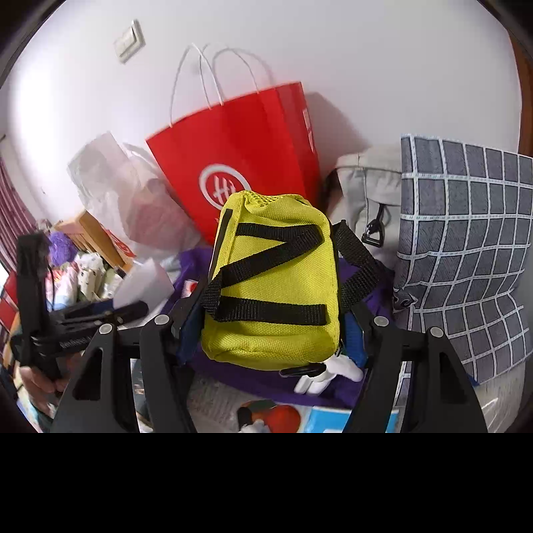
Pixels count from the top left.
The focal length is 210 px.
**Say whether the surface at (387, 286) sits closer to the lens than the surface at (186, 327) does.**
No.

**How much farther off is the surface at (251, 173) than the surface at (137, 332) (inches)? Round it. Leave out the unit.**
8

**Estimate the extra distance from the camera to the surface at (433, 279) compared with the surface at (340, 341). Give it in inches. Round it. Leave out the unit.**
4

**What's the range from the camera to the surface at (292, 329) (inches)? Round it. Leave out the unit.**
3

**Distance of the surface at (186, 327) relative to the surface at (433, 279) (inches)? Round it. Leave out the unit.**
10

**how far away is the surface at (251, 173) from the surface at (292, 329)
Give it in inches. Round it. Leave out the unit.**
8

